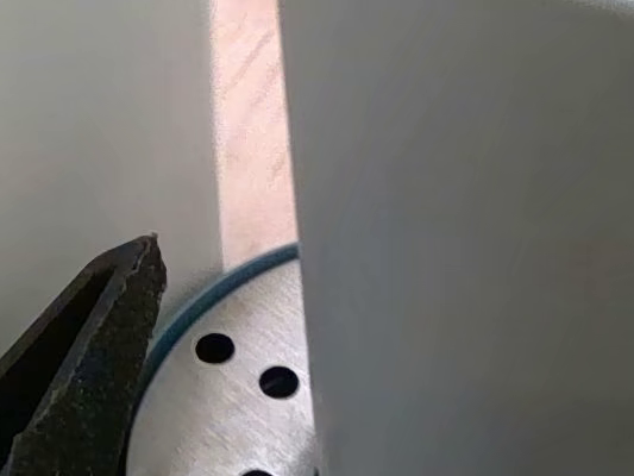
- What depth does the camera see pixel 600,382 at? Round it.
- about 7 cm
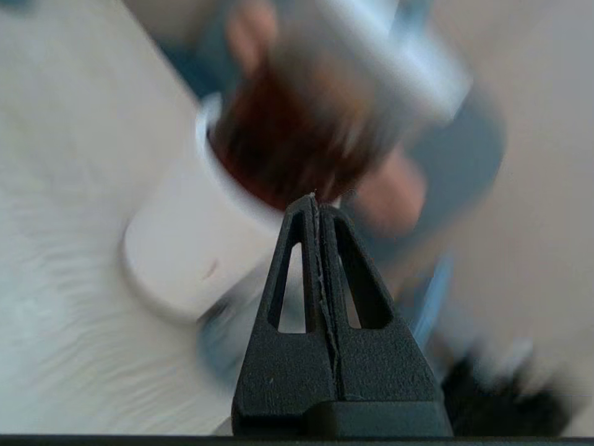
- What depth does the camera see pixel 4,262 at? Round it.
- about 45 cm
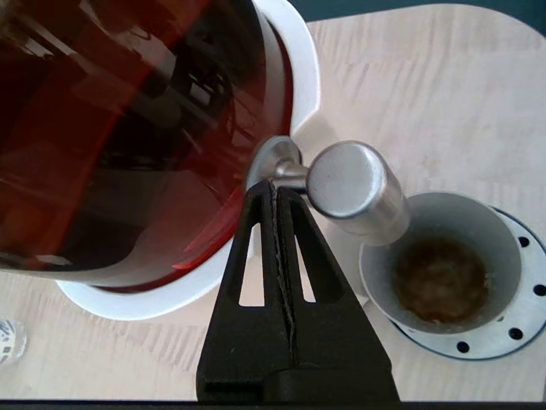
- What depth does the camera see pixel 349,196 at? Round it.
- about 11 cm
